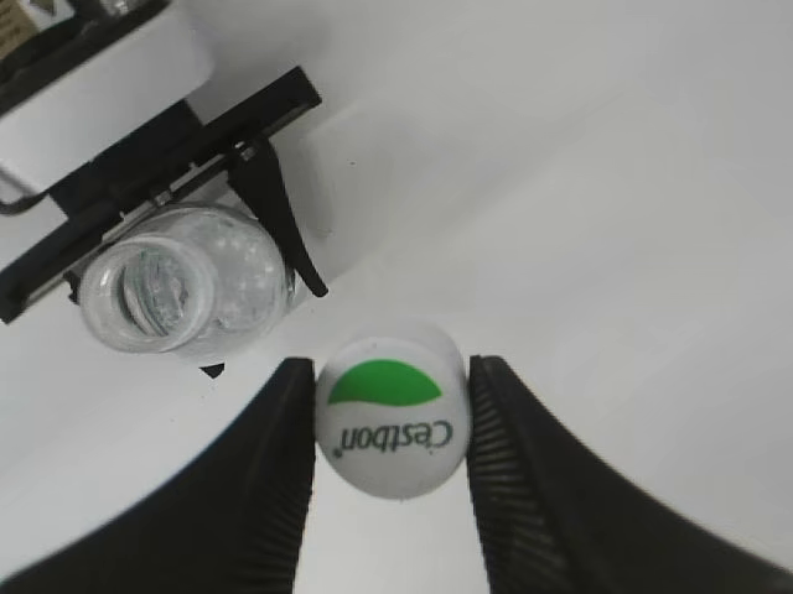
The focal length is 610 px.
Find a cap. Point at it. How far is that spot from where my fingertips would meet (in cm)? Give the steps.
Where the fingertips would meet: at (393, 401), depth ≈ 12.1 cm
Cap: at (390, 416), depth ≈ 10.4 cm
Ahead = object depth − fingertip depth = 10.4 − 12.1 = -1.7 cm
Right of the fingertips ≈ 0.0 cm
Down from the fingertips ≈ -0.1 cm
Total distance = √(ahead² + right² + down²) = √((-1.7)² + 0.0² + (-0.1)²) = 1.7 cm
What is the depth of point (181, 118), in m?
0.231
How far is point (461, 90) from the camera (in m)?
0.328
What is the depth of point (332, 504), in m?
0.325
